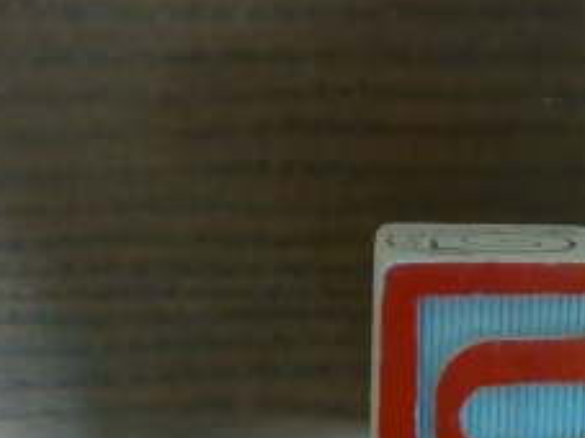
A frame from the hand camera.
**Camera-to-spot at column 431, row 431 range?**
8.1 centimetres

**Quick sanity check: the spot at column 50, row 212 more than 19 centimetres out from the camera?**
No

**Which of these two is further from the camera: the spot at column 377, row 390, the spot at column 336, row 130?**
The spot at column 336, row 130

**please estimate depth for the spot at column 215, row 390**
11.4 centimetres

